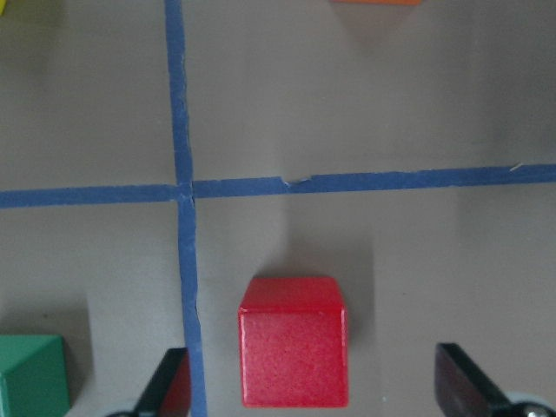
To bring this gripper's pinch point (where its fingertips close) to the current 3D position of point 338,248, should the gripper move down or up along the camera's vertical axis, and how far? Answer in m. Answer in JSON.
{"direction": "up", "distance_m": 0.036}

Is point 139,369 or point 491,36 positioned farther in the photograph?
point 139,369

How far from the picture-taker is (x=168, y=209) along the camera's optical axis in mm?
228

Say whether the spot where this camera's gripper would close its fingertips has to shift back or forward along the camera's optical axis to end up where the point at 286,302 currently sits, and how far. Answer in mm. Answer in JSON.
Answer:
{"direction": "forward", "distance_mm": 30}

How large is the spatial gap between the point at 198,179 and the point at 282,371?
0.361ft

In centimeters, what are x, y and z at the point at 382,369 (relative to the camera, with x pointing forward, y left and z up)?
(23.2, -5.9, -9.3)

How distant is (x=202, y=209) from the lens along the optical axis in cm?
22.8

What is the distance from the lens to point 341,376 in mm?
184

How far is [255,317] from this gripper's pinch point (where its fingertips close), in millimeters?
34

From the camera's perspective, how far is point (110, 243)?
0.232 meters

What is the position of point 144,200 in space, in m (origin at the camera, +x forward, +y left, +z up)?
(0.228, 0.076, 0.005)

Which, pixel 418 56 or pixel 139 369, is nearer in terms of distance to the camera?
pixel 418 56

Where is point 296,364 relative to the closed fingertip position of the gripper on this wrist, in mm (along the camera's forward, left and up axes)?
(25, 4, -14)

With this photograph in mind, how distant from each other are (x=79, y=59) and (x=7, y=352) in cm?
16.4

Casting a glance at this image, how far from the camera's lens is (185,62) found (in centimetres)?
22.0

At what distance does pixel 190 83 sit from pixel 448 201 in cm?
15.5

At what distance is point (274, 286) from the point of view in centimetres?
21.4

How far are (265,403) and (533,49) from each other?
0.738 ft

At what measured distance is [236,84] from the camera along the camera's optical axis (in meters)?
0.220

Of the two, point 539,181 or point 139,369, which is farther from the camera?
point 139,369

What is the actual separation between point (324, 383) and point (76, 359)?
15.2 cm

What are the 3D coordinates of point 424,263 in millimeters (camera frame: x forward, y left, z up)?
(224, -80, -31)

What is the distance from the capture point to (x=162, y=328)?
23.6cm

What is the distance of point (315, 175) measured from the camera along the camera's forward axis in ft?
0.731

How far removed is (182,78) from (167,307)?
0.130 meters
